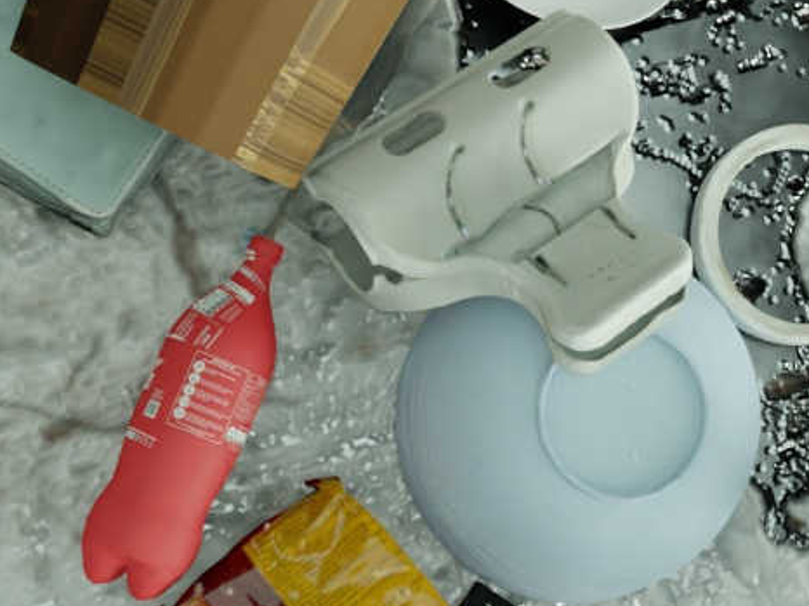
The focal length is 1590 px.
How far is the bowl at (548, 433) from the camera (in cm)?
61.8
